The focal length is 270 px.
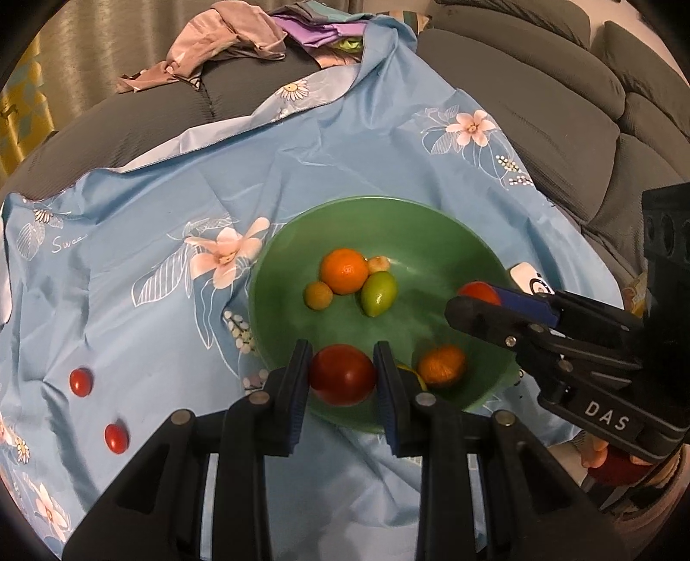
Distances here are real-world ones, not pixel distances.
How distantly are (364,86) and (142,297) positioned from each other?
0.588m

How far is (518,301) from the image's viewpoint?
0.411 feet

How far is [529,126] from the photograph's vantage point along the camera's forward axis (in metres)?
0.437

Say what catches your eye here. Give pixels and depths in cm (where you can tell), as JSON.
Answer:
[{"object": "green bowl", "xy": [431, 225], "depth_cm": 24.5}, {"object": "light-blue floral cloth", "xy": [345, 143], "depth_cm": 46.4}, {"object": "grey sofa", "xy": [560, 108]}]

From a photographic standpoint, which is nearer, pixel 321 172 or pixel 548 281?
pixel 548 281

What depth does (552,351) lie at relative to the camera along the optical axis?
76mm

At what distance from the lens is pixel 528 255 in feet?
1.096

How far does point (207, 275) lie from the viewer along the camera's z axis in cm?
23.5

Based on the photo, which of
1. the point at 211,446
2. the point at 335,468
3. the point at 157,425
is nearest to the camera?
the point at 211,446

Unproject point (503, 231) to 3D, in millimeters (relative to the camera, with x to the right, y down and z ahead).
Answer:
(249, -79, 358)

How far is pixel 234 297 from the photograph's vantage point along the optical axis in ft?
0.739

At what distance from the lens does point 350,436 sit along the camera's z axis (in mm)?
175

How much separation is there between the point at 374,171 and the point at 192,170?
1.078ft

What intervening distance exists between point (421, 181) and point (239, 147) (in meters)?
0.343

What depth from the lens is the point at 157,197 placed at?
352 millimetres

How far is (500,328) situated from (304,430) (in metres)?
0.144

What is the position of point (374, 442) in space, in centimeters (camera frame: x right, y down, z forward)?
(2.2, 12.8, 18.2)

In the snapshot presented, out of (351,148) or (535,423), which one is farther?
(351,148)
